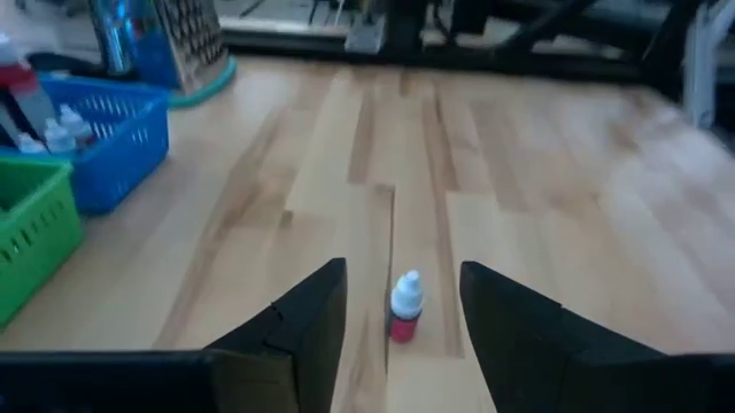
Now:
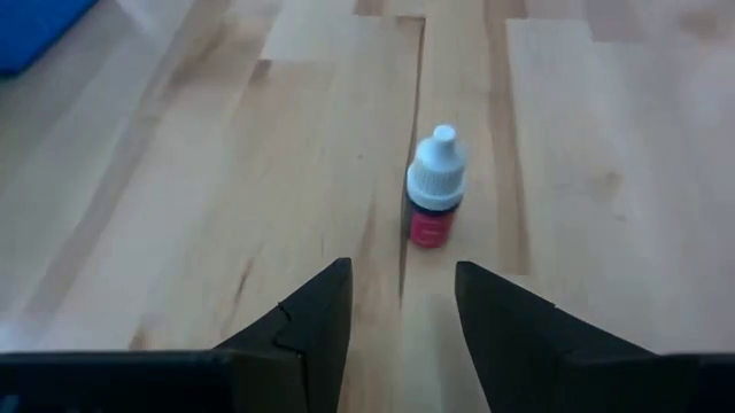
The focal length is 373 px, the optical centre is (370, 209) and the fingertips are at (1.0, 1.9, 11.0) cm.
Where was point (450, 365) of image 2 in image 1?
out of view
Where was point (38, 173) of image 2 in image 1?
[129, 287]
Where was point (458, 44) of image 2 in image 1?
[416, 208]
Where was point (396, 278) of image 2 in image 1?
[383, 364]
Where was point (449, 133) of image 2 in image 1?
[416, 275]
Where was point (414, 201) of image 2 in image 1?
[394, 312]
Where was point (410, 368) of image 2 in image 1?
out of view
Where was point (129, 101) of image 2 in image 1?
[192, 238]
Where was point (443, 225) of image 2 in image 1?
[411, 328]
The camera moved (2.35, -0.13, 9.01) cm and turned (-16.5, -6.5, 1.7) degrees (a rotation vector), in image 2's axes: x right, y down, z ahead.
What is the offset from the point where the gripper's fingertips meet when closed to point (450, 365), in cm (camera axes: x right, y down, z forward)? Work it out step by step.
Match in image 1: out of view, so can't triangulate
Estimated depth ~ 11.4 cm
Right of the camera = (x - centre x) * depth / focal length = (450 - 370) * 11.4 / 373 = 2.4 cm
Down from the camera = (y - centre y) * depth / focal length = (365 - 209) * 11.4 / 373 = 4.8 cm
From the fingertips = (right, down, depth) - fingertips = (2.4, 4.8, 11.4) - (1.0, 1.9, 11.0) = (1.4, 2.9, 0.4) cm
Would closing now pinch that exact spot? no
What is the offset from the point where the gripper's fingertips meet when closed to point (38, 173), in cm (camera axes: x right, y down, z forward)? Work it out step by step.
Match in image 1: (129, 287)
Lens distortion: small
With the camera's turn undone = (129, 287) rotated by (16.5, 6.5, -1.7) degrees = (190, 183)
Parallax in x = 190 - 38 = 152 px
Pixels from centre = 190 - 370 = -180 px
Depth = (focal length * move right - pixels from centre * move ahead) / parallax = (373 * 2.35 - (-180) * 9.01) / 152 = (876.55 - (-1621.8)) / 152 = 2498.35 / 152 = 16.4 cm
Right of the camera ~ -14.8 cm
Down from the camera ~ -1.6 cm
From the fingertips = (right, down, depth) - fingertips = (-14.8, -1.6, 16.4) - (1.0, 1.9, 11.0) = (-15.8, -3.5, 5.4) cm
Would closing now pinch that exact spot? no
